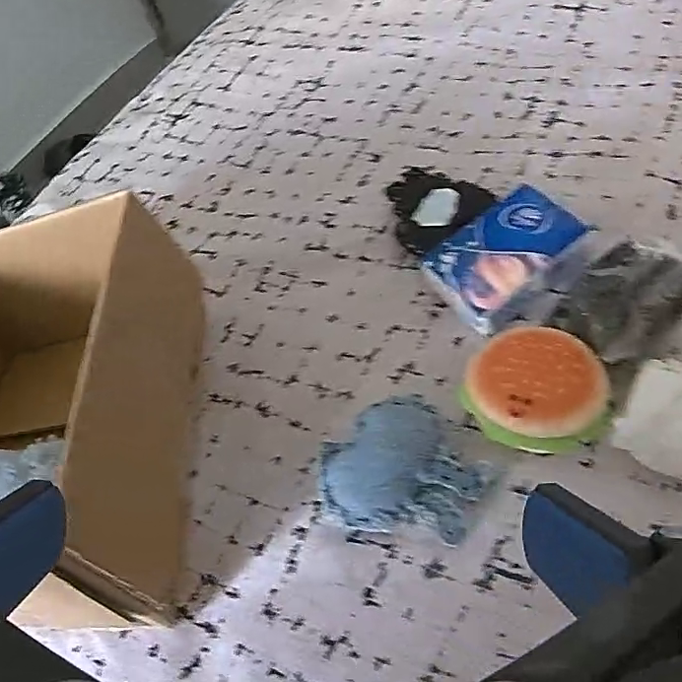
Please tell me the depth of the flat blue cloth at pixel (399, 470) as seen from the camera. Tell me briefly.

The flat blue cloth at pixel (399, 470) appears at a camera distance of 291 millimeters.

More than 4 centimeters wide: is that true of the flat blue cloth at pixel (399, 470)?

Yes.

